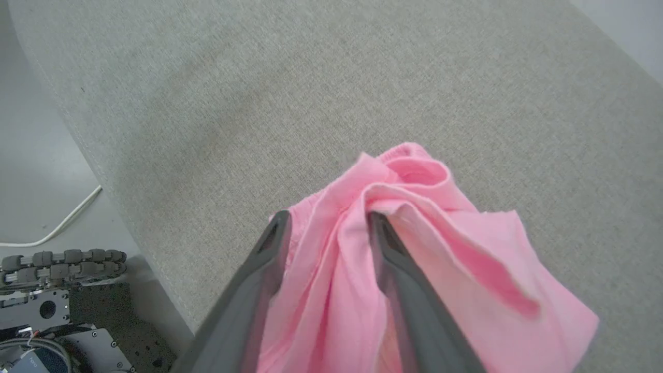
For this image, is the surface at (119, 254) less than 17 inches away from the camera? yes
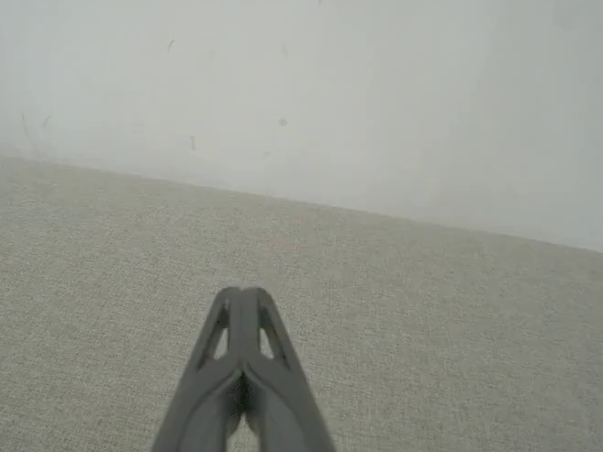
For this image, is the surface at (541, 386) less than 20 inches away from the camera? yes
